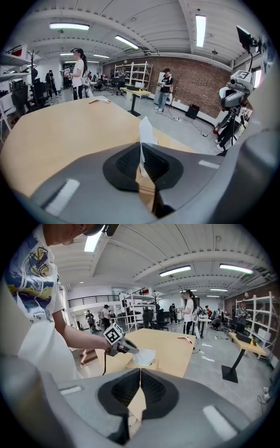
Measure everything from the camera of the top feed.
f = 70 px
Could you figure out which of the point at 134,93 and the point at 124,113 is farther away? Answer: the point at 134,93
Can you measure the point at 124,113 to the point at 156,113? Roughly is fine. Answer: 200 centimetres
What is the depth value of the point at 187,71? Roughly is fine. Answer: 235 centimetres
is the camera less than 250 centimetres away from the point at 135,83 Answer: no
